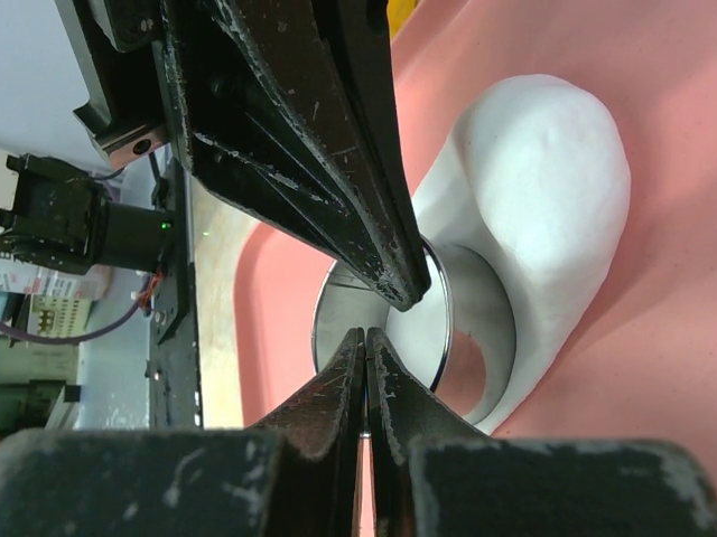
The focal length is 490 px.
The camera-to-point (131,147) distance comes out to 142 mm.
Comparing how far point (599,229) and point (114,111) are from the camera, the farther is point (114,111).
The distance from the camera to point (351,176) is 121 mm.
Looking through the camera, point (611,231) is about 115 mm away.
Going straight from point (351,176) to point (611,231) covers 65 mm.
